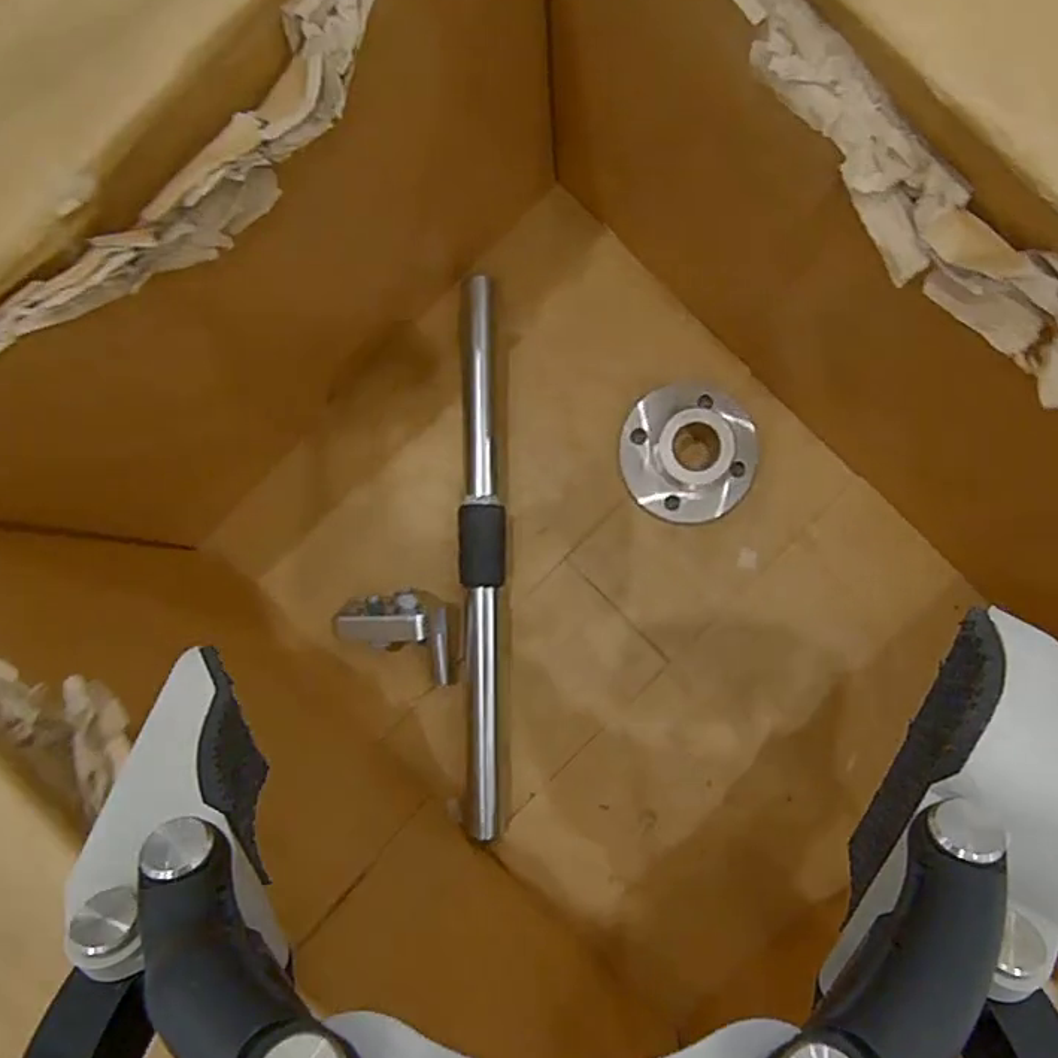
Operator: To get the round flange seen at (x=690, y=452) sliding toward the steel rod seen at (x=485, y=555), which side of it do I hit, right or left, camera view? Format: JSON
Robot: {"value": "right"}
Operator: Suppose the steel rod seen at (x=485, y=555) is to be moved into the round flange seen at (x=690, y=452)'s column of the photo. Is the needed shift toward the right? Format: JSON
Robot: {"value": "yes"}
